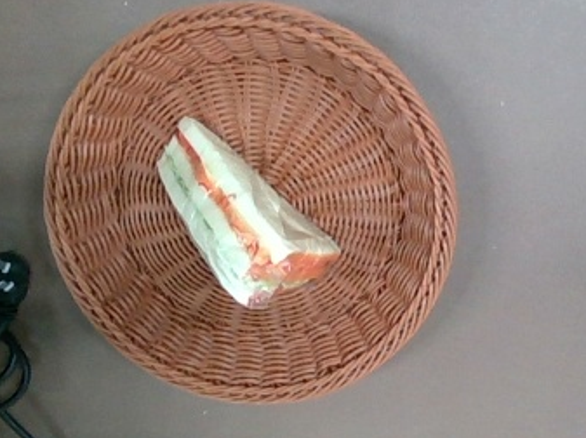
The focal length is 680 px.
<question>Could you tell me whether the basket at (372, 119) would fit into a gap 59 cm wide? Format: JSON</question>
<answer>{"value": true}</answer>
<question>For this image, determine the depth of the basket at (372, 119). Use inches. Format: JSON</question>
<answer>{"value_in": 19.9}</answer>
